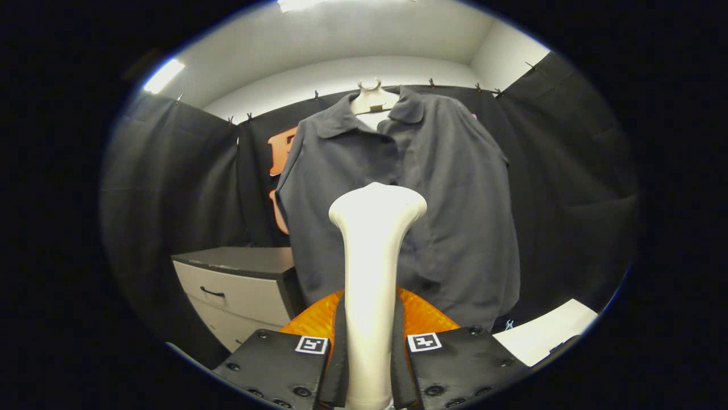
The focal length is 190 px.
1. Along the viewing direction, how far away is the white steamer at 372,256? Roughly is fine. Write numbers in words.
twelve centimetres
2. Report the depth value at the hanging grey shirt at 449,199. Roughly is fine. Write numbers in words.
twenty-eight centimetres
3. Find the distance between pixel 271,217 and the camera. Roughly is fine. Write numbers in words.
one hundred two centimetres
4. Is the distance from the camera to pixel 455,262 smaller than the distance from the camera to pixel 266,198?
yes
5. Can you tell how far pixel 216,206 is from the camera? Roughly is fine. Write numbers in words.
eighty-three centimetres
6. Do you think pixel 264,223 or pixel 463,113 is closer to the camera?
pixel 463,113
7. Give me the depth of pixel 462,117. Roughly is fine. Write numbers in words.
twenty-nine centimetres
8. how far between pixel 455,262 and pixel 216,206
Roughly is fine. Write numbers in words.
one hundred eighteen centimetres
